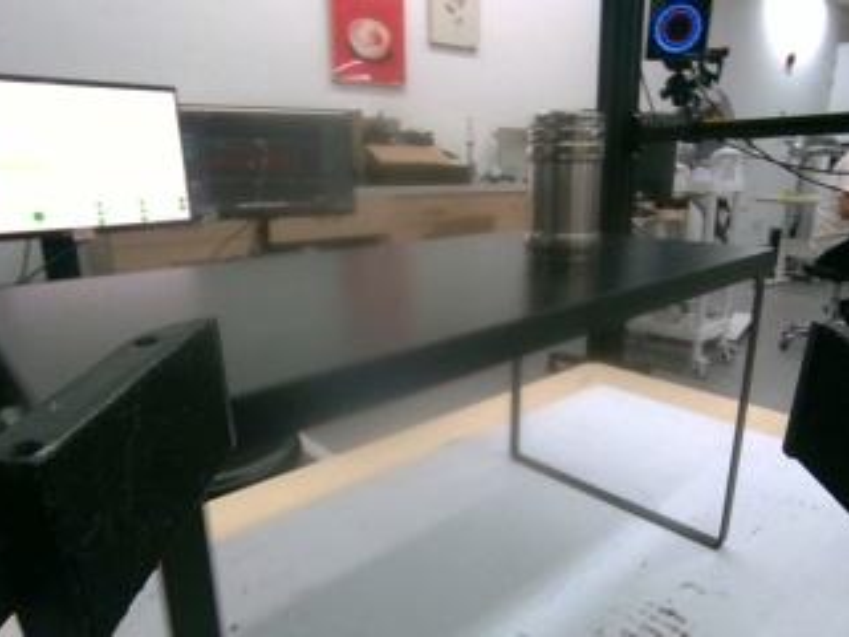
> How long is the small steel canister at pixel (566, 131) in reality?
7.5 centimeters.
